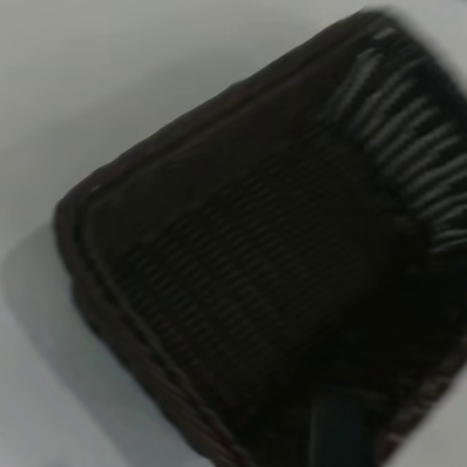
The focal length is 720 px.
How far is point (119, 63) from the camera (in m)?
0.52
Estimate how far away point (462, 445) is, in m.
0.52
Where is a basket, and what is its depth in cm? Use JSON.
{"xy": [284, 250], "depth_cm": 49.6}
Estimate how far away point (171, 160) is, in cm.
36.9
